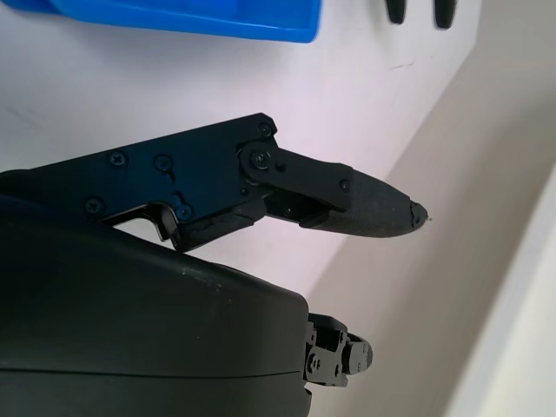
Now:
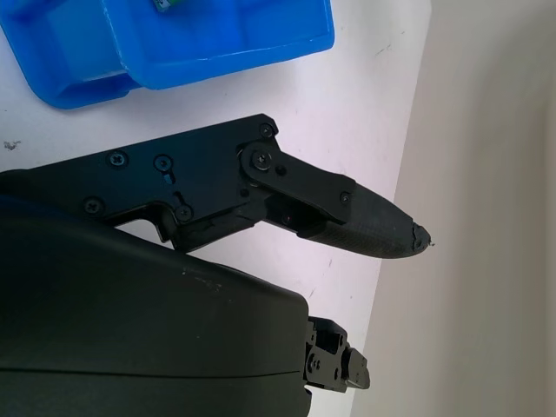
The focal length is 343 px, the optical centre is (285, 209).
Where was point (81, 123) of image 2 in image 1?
[30, 31]
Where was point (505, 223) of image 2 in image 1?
[457, 272]
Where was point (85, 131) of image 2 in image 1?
[33, 40]
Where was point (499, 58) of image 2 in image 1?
[517, 117]
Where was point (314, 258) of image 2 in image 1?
[252, 237]
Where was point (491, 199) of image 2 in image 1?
[454, 245]
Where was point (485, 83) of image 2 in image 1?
[494, 136]
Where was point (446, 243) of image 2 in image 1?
[397, 270]
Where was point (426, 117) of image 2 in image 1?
[427, 148]
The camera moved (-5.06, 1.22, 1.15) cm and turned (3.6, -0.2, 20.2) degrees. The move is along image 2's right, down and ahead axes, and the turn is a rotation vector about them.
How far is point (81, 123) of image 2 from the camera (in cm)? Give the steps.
Same point in image 1: (30, 31)
Lens distortion: small
Corrected for the turn = (30, 31) rotated by (-3.6, 0.2, -20.2) degrees = (-4, 153)
Disparity in x = -4 - 81 = -85 px
Pixels from centre = -4 - 285 = -289 px
Depth = (focal length * move right - pixels from centre * move ahead) / disparity = (343 * (-5.06) - (-289) * 1.15) / (-85) = (-1735.58 - (-332.35)) / (-85) = -1403.23 / (-85) = 16.5 cm
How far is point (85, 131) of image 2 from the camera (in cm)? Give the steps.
Same point in image 1: (33, 40)
Lens distortion: small
Corrected for the turn = (33, 40) rotated by (-3.6, 0.2, -20.2) degrees = (2, 160)
Disparity in x = 2 - 85 = -83 px
Pixels from centre = 2 - 285 = -283 px
Depth = (focal length * move right - pixels from centre * move ahead) / disparity = (343 * (-5.06) - (-283) * 1.15) / (-83) = (-1735.58 - (-325.45)) / (-83) = -1410.13 / (-83) = 17.0 cm
